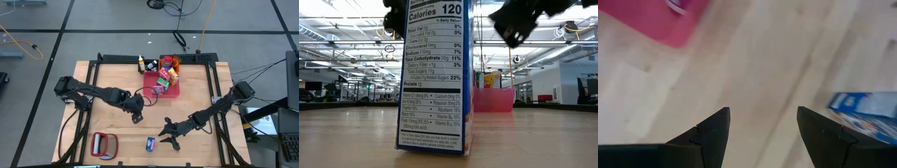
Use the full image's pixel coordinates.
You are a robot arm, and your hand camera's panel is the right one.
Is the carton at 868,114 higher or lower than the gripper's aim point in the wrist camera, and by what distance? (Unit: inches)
Down by 2.0 in.
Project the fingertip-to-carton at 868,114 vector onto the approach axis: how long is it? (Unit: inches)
3.3 in.
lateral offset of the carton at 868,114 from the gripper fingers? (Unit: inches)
Right by 6.0 in.
